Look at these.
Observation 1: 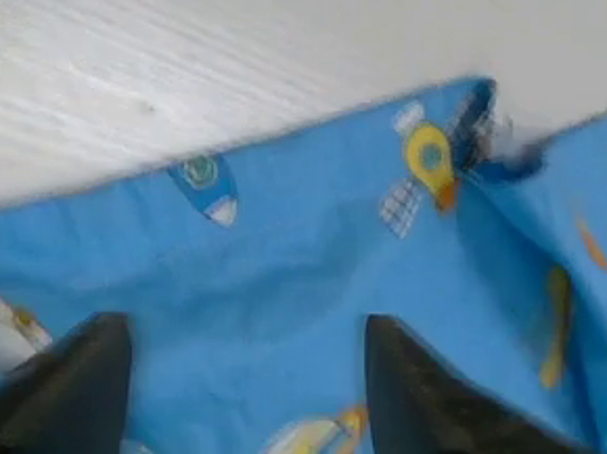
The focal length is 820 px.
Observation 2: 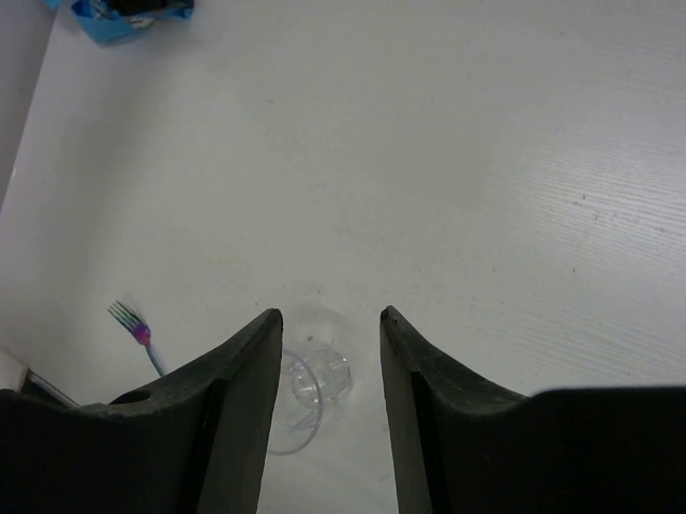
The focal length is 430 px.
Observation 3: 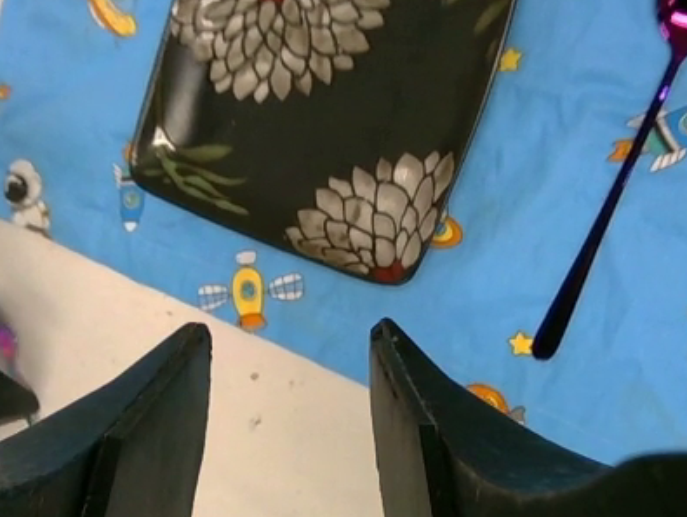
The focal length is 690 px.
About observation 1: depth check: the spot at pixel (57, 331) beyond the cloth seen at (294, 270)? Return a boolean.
false
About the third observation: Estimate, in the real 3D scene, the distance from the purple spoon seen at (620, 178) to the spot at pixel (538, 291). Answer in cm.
6.5 centimetres
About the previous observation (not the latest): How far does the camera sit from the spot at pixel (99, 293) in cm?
52.8 centimetres
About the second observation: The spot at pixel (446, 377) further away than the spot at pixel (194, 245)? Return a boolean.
false
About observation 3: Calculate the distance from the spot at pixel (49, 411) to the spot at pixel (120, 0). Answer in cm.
28.2 centimetres
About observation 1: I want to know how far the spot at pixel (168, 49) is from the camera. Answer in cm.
24.2 centimetres
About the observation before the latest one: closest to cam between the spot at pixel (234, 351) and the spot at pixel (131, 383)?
the spot at pixel (234, 351)
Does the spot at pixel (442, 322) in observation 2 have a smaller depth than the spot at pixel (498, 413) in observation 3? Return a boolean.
false
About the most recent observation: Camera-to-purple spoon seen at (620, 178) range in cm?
32.0 centimetres
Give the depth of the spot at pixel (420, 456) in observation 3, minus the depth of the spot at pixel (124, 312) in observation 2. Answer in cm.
-42.9 centimetres
